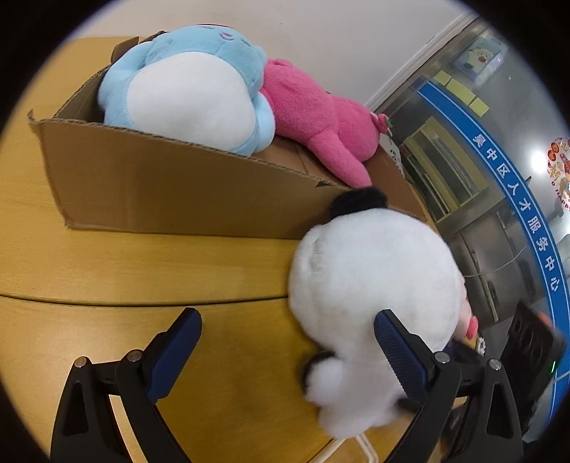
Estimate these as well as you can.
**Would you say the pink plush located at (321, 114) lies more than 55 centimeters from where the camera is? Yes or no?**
No

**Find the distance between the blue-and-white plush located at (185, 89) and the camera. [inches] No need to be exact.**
Around 4 inches

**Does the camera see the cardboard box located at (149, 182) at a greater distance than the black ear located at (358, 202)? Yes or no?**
No

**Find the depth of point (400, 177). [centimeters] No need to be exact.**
Around 35 centimeters

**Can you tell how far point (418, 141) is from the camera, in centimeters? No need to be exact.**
Around 77 centimeters

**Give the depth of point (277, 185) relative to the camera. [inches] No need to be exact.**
Around 5 inches

